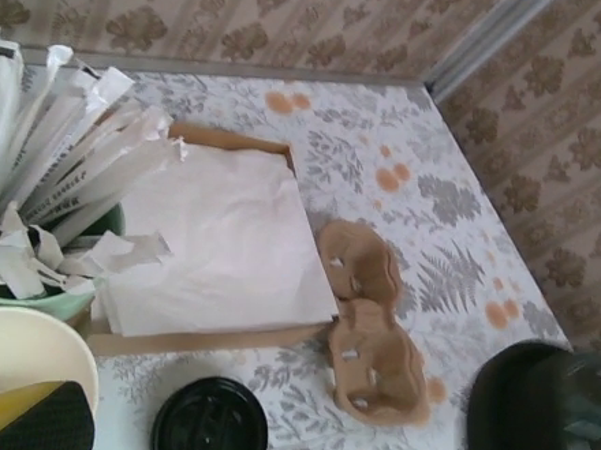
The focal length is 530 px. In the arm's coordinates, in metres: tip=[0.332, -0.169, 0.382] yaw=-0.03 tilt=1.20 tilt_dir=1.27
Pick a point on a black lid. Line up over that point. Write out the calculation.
Black lid: pixel (211, 427)
Where the gripper would land: below the picture
Offset right in the picture ≈ 0.100 m
Offset up in the picture ≈ 0.094 m
Picture right, in the arm's axes = (cos(yaw), sin(yaw)) = (cos(-0.03), sin(-0.03)) = (1.000, -0.030)
Picture up, in the arm's axes = (-sin(yaw), cos(yaw)) = (0.030, 1.000)
Move = offset right × picture right + offset up × picture up = 0.100 × (1.000, -0.030) + 0.094 × (0.030, 1.000) = (0.103, 0.091) m
Target = tip + move = (0.332, -0.169) + (0.103, 0.091) = (0.435, -0.078) m
Distance to move = √(0.103² + 0.091²) = 0.137 m
Already lined up (within 0.02 m)? 0.137 ≥ 0.02, so no
